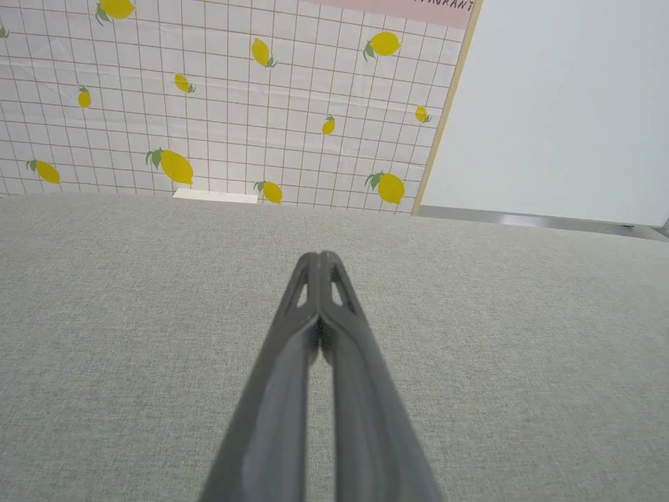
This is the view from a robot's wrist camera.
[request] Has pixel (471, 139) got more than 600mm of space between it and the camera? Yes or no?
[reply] yes
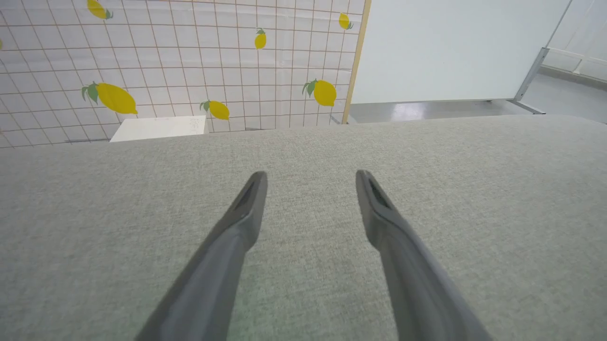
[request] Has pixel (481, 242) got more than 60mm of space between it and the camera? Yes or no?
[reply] yes
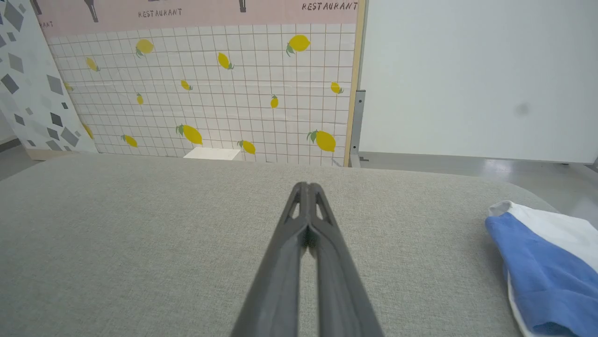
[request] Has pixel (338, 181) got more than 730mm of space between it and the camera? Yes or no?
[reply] no
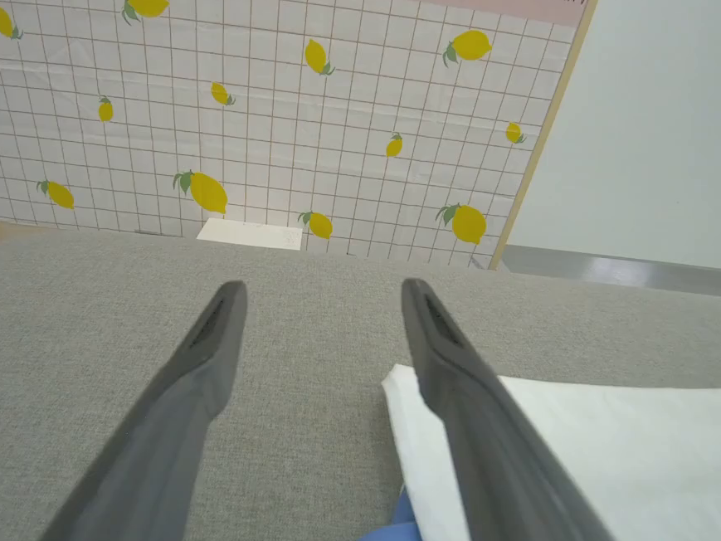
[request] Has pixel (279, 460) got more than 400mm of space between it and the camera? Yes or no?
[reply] no
